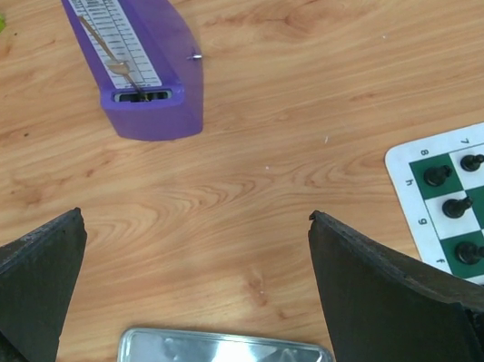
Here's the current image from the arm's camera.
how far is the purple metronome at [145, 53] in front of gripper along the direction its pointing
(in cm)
18.9 centimetres
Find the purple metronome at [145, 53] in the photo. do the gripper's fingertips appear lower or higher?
Lower
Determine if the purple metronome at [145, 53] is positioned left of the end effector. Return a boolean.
True
